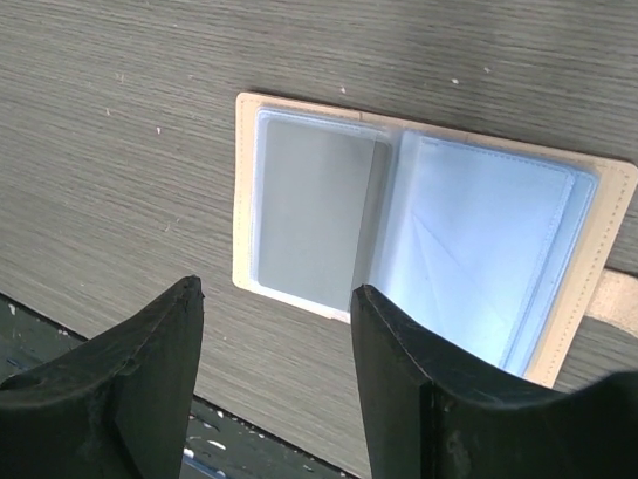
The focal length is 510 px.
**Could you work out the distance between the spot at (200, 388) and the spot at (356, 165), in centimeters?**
19.5 centimeters.

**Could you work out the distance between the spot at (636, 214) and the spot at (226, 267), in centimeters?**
18.9 centimeters.

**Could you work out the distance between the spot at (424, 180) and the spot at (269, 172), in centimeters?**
7.0 centimeters.

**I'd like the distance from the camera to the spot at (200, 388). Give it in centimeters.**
32.8 centimeters.

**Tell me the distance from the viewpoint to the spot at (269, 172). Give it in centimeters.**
23.1 centimeters.

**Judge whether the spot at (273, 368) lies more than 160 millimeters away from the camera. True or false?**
True.

